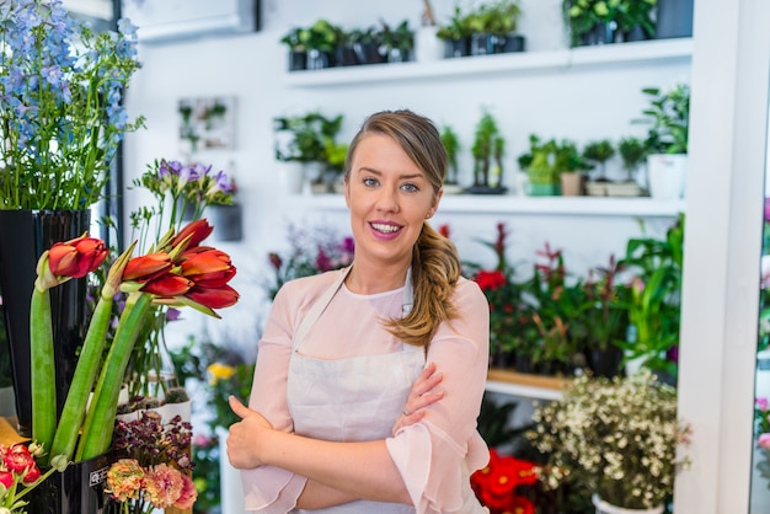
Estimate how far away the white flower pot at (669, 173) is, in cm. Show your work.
Opposite edges: (666, 153), (666, 199)
Real span ≈ 15.9 cm
Apparent span = 199 − 153 = 46 px
Focal length ≈ 770 px
Distance from the camera = focal length × real span / apparent span = 770 × 15.9 / 46 = 266.2 cm
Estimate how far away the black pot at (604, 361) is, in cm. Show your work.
Opposite edges: (585, 355), (623, 355)
Real span ≈ 13.8 cm
Apparent span = 623 − 585 = 38 px
Distance from the camera = focal length × real span / apparent span = 770 × 13.8 / 38 = 279.6 cm
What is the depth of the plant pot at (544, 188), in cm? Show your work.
Opposite edges: (527, 189), (560, 189)
Real span ≈ 12.7 cm
Apparent span = 560 − 527 = 33 px
Distance from the camera = focal length × real span / apparent span = 770 × 12.7 / 33 = 296.3 cm
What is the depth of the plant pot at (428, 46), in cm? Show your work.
Opposite edges: (430, 25), (430, 61)
Real span ≈ 14.8 cm
Apparent span = 61 − 25 = 36 px
Distance from the camera = focal length × real span / apparent span = 770 × 14.8 / 36 = 316.6 cm
